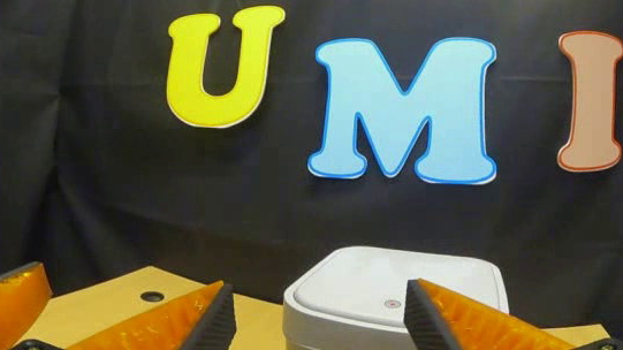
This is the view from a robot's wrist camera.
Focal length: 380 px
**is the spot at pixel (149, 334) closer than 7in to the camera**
Yes.

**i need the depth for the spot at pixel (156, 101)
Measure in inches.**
Around 32in.

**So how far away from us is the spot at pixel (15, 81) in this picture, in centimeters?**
Depth: 70cm.

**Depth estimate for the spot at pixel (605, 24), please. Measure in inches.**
That's 19in.

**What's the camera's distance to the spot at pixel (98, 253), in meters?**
The spot at pixel (98, 253) sits about 0.93m away.

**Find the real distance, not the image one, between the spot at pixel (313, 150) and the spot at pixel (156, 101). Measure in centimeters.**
About 41cm, straight-line.

